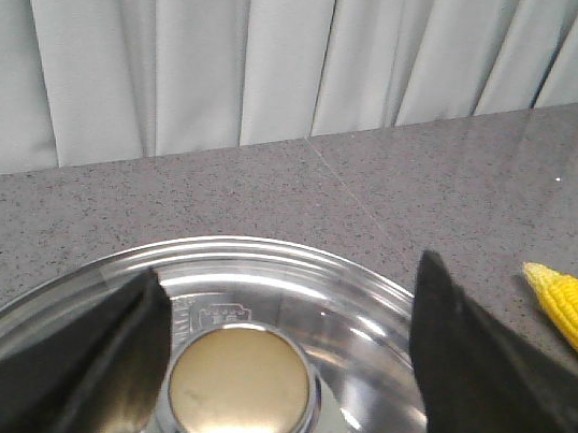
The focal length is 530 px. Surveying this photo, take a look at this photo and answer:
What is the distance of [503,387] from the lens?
0.260ft

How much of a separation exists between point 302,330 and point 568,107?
0.732m

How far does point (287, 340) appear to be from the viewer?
0.159 meters

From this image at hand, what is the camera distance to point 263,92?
1.887 feet

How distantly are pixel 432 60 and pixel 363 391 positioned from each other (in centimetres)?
49.8

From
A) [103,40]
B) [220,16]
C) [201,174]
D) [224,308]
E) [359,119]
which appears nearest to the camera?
[224,308]

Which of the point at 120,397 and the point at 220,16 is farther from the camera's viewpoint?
the point at 220,16

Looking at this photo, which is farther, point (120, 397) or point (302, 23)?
point (302, 23)

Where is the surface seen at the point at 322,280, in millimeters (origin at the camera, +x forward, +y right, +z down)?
(259, 17, 32)

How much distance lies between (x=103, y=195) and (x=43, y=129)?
82 millimetres

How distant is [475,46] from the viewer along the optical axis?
660 mm

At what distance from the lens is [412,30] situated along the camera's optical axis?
0.608 metres

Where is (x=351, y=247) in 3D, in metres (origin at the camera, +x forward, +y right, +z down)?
(0.491, 0.059, 0.029)

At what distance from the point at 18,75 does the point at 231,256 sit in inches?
12.43

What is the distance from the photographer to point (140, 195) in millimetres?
516

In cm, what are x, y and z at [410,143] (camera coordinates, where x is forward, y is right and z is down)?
(66.2, 15.5, -9.3)

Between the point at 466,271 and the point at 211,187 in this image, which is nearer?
the point at 466,271

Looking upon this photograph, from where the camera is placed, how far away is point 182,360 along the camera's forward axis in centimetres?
15.0

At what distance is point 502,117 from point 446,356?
735 mm

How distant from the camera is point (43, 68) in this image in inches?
18.14

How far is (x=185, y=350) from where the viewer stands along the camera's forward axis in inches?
6.03

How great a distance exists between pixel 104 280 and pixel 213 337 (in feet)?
0.363

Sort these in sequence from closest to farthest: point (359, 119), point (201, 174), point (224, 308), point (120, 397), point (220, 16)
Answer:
point (120, 397) → point (224, 308) → point (220, 16) → point (201, 174) → point (359, 119)
